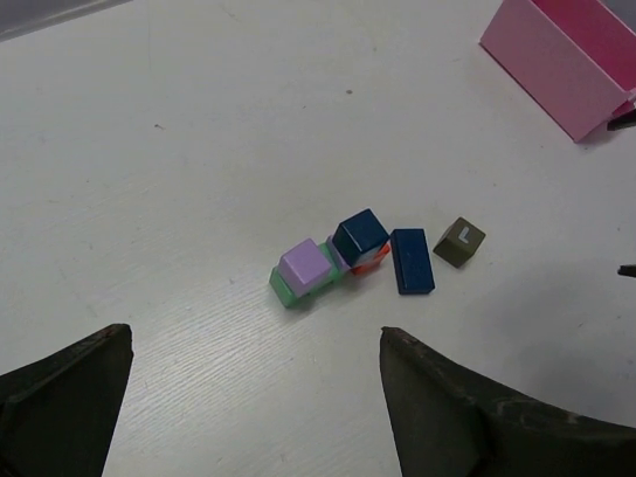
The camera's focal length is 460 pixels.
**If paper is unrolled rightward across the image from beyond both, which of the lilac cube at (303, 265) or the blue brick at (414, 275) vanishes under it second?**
the blue brick

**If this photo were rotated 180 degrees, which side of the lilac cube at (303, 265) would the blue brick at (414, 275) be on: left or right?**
left

